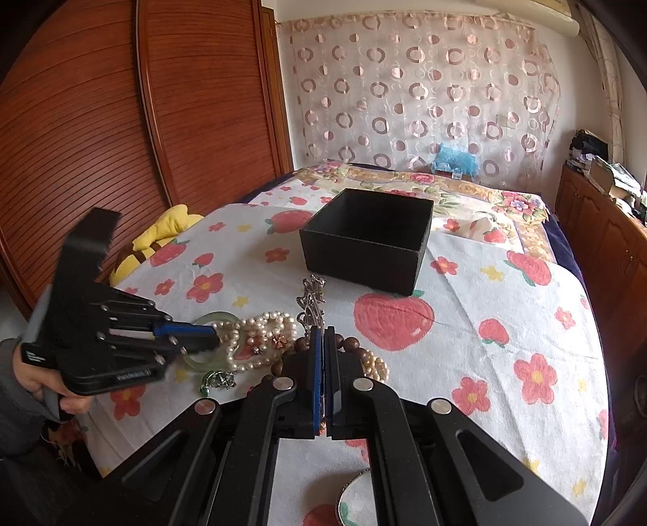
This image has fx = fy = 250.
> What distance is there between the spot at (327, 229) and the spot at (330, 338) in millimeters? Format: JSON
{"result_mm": 220}
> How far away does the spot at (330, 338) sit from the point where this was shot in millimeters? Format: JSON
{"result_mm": 110}
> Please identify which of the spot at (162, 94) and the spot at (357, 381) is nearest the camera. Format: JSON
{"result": "spot at (357, 381)"}
